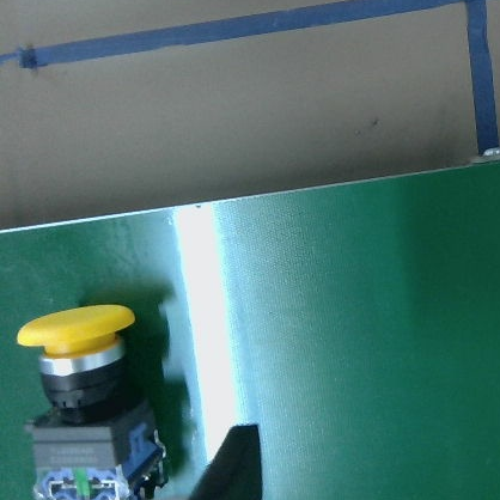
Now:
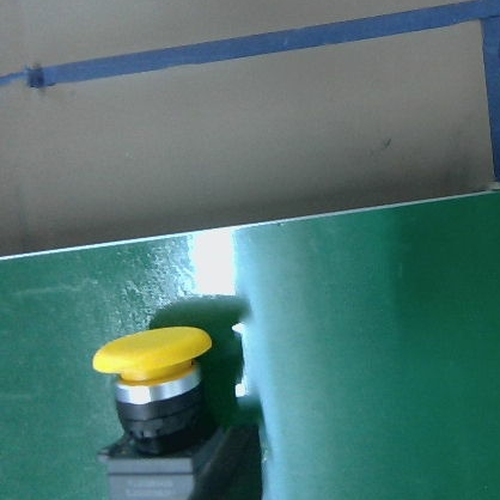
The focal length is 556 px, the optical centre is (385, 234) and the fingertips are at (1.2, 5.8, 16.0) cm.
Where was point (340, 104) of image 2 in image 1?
[328, 84]
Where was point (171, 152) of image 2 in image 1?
[162, 131]
